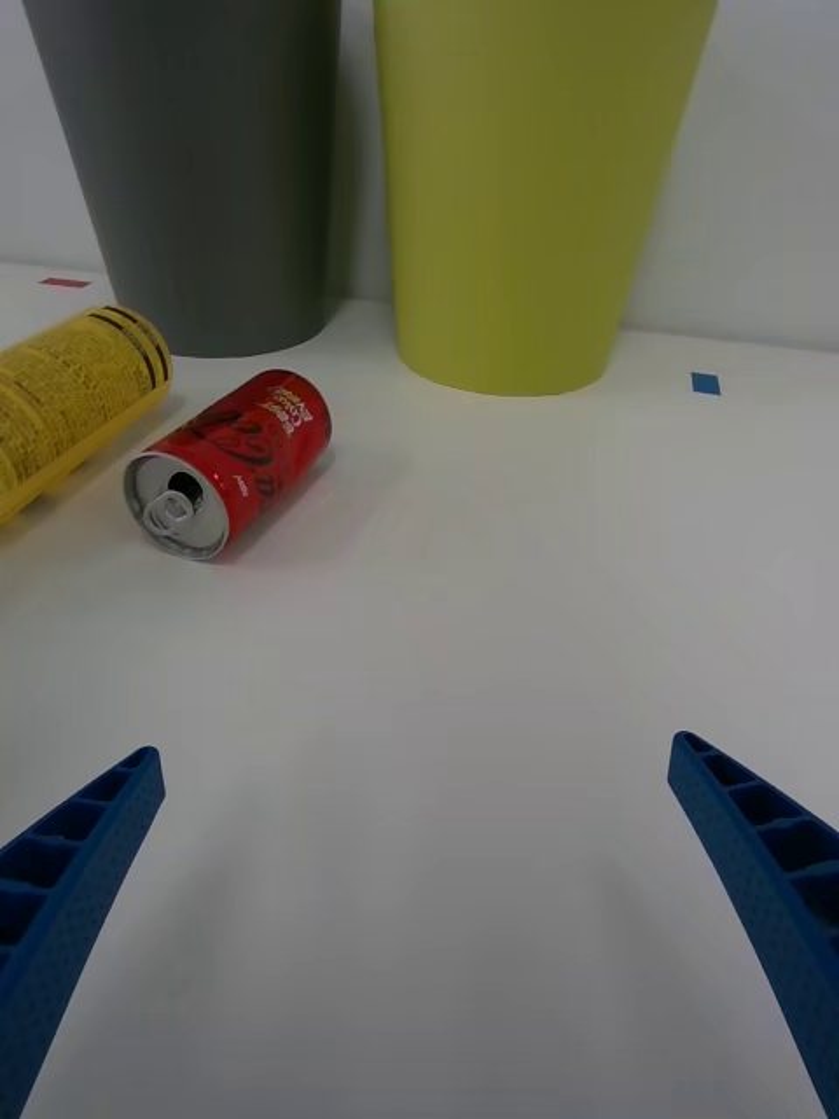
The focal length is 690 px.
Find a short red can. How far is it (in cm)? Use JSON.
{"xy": [233, 458], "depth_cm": 29.3}
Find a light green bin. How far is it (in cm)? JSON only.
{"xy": [533, 177], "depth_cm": 37.0}
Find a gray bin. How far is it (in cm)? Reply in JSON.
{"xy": [194, 159], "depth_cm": 40.7}
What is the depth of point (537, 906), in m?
0.19
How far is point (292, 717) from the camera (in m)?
0.24
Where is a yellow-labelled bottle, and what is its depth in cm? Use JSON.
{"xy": [67, 406], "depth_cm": 32.6}
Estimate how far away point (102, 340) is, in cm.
35.9
